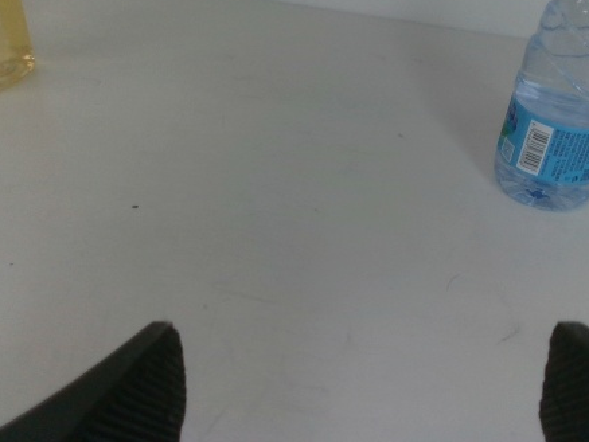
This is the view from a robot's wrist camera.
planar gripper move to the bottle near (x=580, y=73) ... right 0.122 m; up 0.021 m
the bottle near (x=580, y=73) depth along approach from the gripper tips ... 0.226 m
